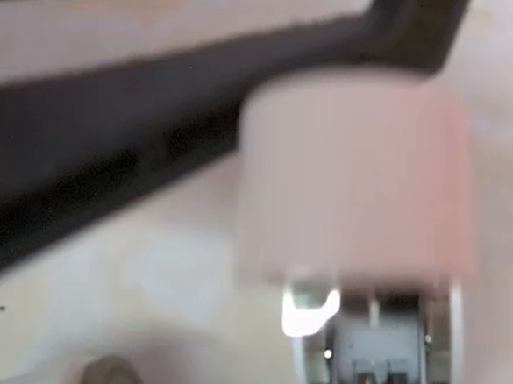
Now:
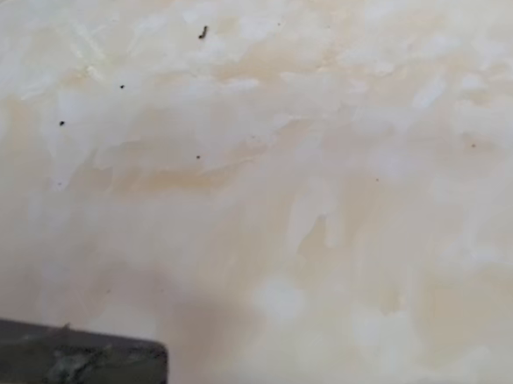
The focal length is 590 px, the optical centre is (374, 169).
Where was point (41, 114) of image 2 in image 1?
out of view
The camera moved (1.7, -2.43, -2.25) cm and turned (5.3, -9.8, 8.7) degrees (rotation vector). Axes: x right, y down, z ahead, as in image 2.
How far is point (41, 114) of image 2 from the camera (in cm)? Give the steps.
Match in image 1: out of view, so can't triangulate
Depth by eye ≈ 26.1 cm
